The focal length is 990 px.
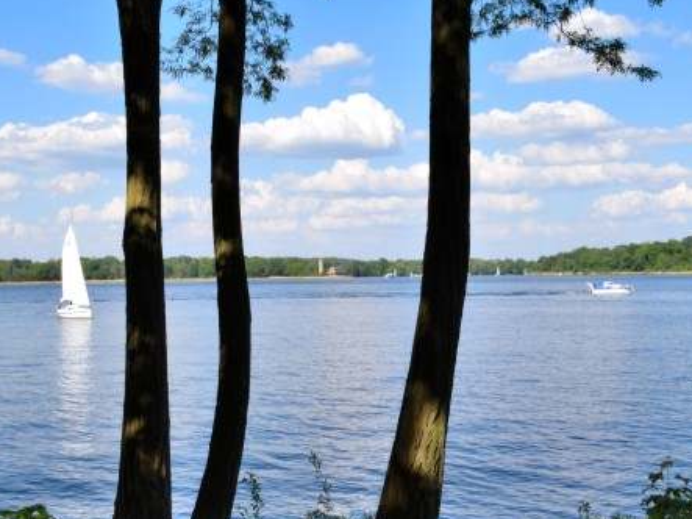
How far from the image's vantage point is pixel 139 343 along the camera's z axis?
7.55 metres

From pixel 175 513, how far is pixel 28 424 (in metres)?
14.0

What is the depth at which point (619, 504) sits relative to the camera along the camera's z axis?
1778 centimetres

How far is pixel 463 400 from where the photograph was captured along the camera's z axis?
106 feet

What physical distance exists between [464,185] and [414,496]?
2.37m

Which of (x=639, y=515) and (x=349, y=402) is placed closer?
(x=639, y=515)

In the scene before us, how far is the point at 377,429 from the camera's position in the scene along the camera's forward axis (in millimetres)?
26679

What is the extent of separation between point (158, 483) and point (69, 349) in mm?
51649

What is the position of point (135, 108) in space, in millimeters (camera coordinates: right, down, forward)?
(-1609, -1151, 7431)

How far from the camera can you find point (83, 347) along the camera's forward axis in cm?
5795

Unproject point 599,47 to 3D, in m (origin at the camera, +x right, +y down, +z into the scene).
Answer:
(2.26, -1.90, 9.16)

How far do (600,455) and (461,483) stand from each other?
5.14 meters

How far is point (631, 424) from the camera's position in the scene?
27624 mm

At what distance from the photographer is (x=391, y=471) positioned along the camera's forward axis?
7.66 m

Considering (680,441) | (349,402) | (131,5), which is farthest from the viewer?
(349,402)

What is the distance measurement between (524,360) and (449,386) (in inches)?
1571

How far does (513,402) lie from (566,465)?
1050 centimetres

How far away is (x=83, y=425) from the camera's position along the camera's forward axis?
28.1m

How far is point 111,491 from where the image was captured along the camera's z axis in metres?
19.1

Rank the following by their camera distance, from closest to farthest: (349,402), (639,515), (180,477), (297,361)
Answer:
(639,515) < (180,477) < (349,402) < (297,361)

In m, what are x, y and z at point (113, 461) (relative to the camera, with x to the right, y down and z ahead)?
(-5.43, 4.73, 22.56)

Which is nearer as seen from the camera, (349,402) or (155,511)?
(155,511)
